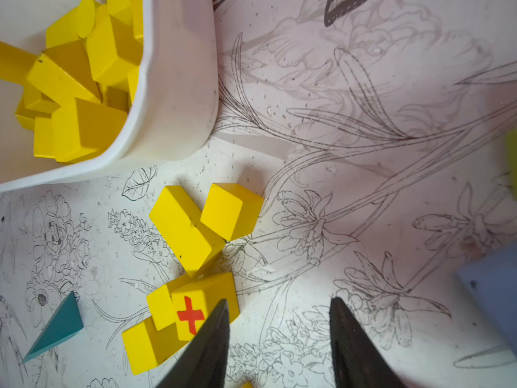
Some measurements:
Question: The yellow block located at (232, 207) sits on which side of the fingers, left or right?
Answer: Left

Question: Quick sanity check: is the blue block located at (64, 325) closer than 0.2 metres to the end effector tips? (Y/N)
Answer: N

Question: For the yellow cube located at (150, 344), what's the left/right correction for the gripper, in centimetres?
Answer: 8.8 centimetres left

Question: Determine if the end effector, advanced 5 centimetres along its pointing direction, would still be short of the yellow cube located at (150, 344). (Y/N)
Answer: N

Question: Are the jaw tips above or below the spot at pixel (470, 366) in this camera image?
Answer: Above

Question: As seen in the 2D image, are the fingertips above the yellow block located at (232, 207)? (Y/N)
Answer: N

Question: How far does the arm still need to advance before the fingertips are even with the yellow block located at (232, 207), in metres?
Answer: 0.048 metres

